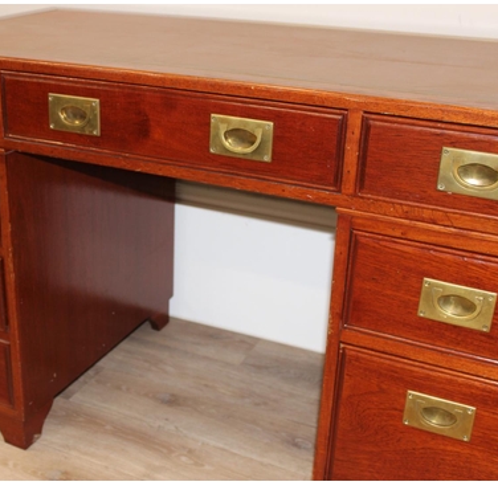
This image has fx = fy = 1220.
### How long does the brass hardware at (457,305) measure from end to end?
9 cm.

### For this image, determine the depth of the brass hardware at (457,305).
155 cm.

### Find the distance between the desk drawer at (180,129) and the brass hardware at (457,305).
43 cm.

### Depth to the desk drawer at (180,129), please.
164 cm.

